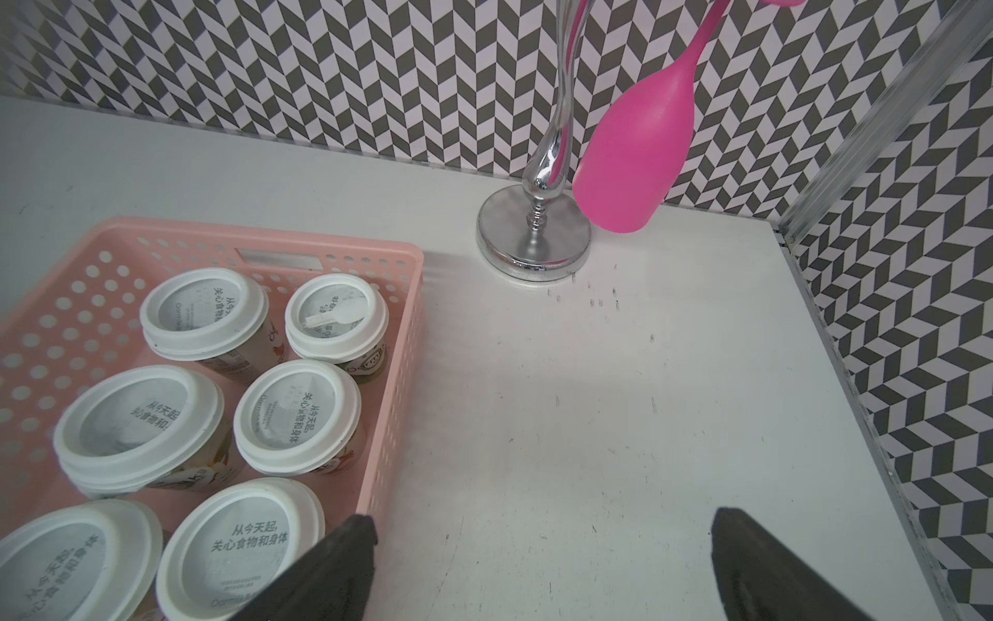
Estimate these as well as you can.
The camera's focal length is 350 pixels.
What's the vertical misalignment between the gripper heading and the broad white lid at <222, 563>, seen in the wrist cam?
1) down by 4.1 inches 2) up by 4.1 inches

1

How far to go forward till I'm level with the broad white lid at <222, 563>?
1) 3.0 inches 2) 2.0 inches

2

Compute the depth of the yogurt cup at <205, 313> in camera coordinates.
1) 6.2 inches 2) 10.1 inches 3) 16.5 inches

2

